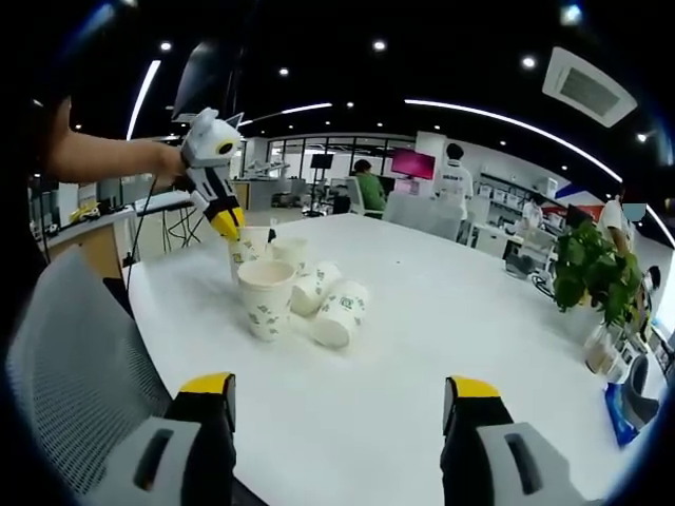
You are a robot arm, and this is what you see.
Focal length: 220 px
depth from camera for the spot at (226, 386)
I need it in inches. 3.2 in
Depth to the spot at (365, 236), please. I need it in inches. 33.6 in
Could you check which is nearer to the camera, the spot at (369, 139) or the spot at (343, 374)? The spot at (343, 374)
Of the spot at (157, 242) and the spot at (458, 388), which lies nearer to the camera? The spot at (458, 388)
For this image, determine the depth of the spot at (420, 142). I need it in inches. 168.7 in
